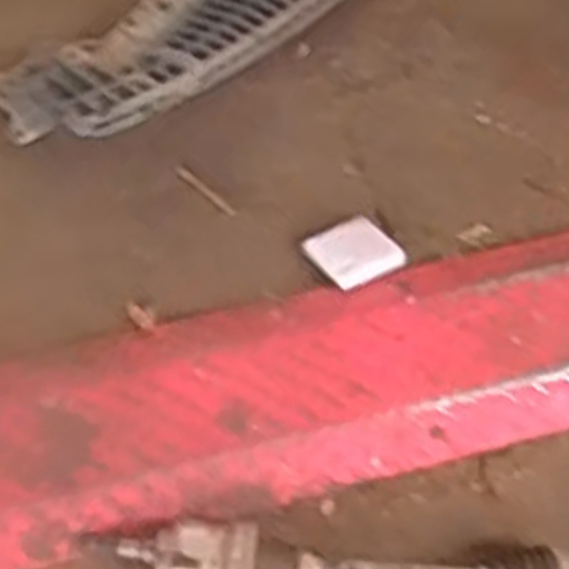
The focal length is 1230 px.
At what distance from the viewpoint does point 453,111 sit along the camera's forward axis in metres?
1.76

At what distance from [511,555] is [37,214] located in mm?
750

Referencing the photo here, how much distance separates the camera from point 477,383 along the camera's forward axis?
4.951ft

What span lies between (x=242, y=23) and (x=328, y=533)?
2.273 feet

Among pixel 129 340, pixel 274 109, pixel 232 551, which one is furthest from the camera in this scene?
pixel 274 109

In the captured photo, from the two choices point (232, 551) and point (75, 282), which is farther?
point (75, 282)

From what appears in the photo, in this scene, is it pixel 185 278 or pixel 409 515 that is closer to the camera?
pixel 409 515

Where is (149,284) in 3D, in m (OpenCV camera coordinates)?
(-0.181, 0.000, 1.645)

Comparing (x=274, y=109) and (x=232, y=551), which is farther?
(x=274, y=109)

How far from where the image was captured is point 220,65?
5.455 feet

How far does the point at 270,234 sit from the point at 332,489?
363 mm

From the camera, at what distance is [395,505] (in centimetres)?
147.5

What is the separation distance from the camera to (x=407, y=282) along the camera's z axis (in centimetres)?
157.5

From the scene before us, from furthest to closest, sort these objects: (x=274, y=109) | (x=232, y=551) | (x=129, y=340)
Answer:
1. (x=274, y=109)
2. (x=129, y=340)
3. (x=232, y=551)

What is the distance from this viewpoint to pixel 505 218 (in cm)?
167.2

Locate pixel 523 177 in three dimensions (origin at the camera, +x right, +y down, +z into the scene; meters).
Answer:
(0.329, -0.147, 1.703)

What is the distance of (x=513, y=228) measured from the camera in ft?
5.46

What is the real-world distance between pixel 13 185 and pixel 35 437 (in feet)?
1.34

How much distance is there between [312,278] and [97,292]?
0.29 m

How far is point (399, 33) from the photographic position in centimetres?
181.5

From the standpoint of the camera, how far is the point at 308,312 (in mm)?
1551

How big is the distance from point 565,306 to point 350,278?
0.882ft

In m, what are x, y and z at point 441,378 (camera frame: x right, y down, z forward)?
(0.188, 0.112, 1.503)
